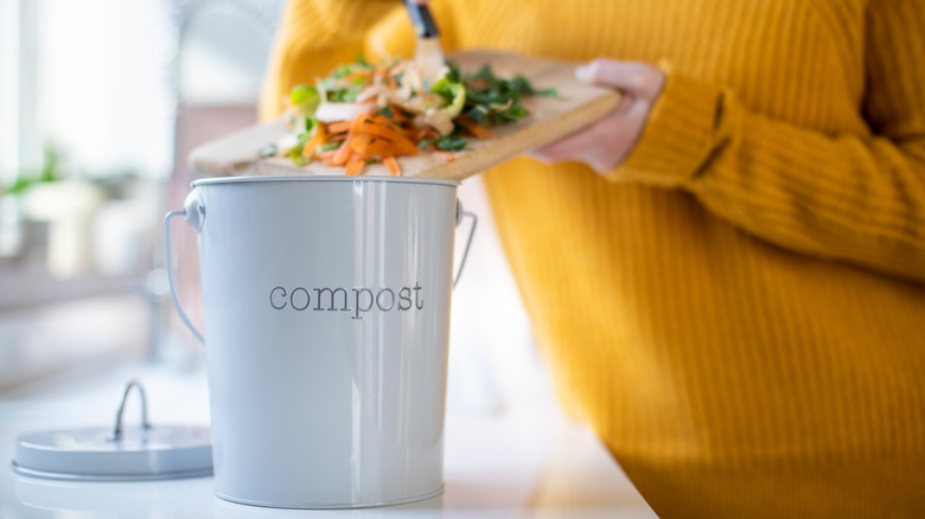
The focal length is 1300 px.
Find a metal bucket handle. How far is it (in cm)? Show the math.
Location: (197, 225)
Opposite edges: (164, 251), (474, 235)
Apparent size = √((474 - 164)² + (251 - 235)²) = 310 px
Real size ≈ 21.8 cm
Distance = focal length · real size / apparent size = 1300 · 21.8 / 310 = 91.4 cm
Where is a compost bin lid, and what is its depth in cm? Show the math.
Location: (115, 452)
Opposite edges: (16, 454), (210, 447)
Apparent size = √((210 - 16)² + (454 - 447)²) = 194 px
Real size ≈ 14.8 cm
Distance = focal length · real size / apparent size = 1300 · 14.8 / 194 = 99.2 cm
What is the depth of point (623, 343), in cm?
134.6
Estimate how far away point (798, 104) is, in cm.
129.3
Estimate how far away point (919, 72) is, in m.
1.247
